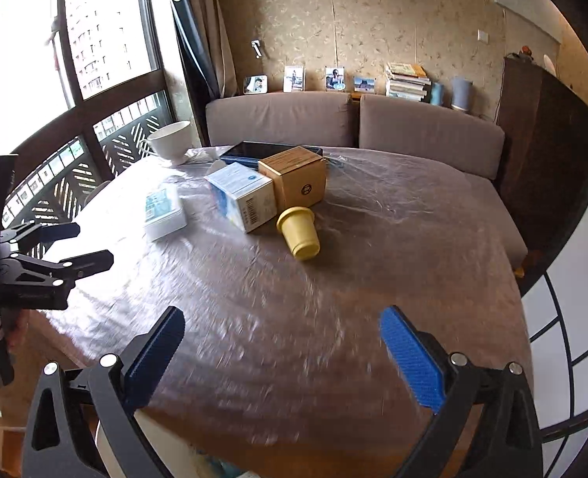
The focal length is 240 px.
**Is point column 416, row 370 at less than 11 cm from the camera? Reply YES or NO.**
YES

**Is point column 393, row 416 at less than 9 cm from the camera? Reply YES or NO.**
NO

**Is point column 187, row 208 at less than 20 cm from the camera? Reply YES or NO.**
NO

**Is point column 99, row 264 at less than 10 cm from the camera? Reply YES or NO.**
NO

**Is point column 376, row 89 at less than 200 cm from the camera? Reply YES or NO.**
YES

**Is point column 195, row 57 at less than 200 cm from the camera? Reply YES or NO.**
YES

